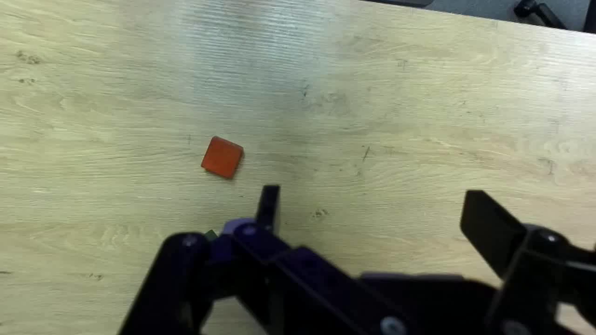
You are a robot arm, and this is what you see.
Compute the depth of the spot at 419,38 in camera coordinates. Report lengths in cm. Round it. Looks like 47 cm.
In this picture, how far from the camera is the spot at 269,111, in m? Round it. Its depth is about 0.45 m.
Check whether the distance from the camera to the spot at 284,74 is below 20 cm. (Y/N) N
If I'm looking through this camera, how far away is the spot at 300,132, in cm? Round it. It's about 46 cm away.
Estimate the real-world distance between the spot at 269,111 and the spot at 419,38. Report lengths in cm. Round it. About 23 cm.
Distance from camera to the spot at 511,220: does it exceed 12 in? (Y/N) N
